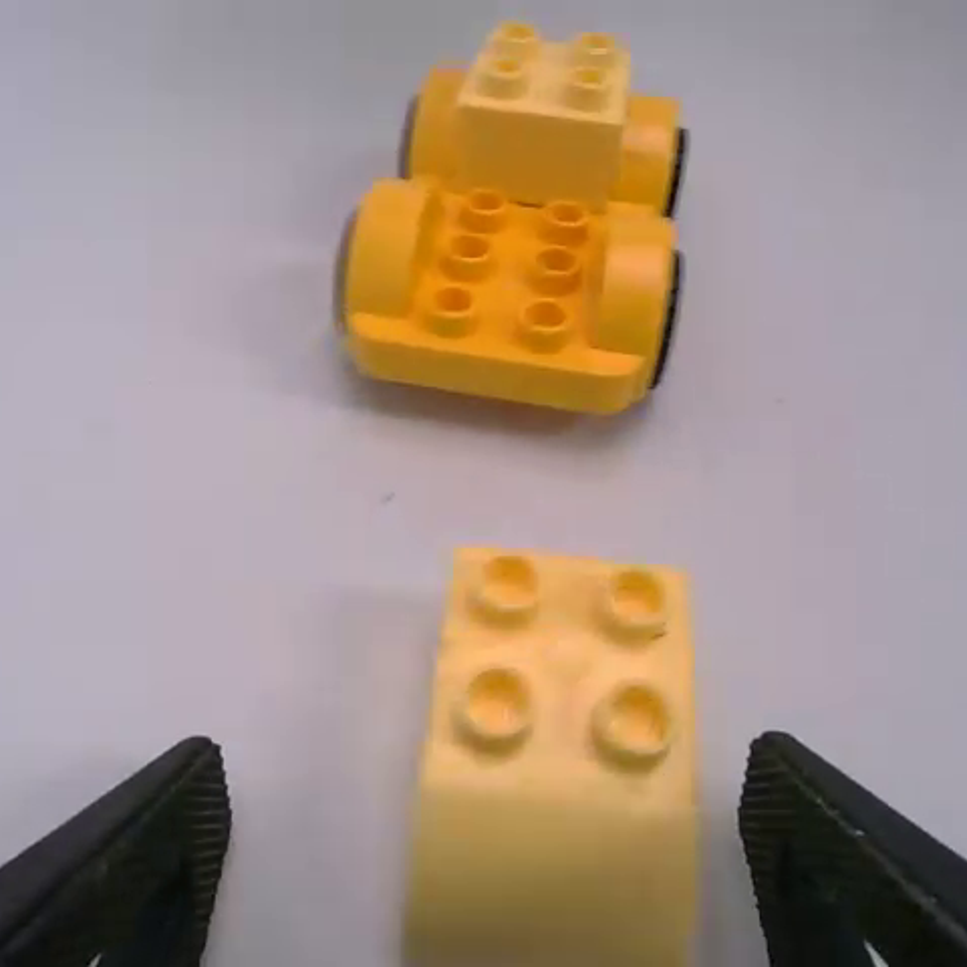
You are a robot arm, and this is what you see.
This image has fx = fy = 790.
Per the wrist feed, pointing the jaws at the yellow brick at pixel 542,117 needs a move up.
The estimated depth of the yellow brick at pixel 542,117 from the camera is 15.0 centimeters.
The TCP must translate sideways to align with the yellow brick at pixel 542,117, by 1.0 centimeters right.
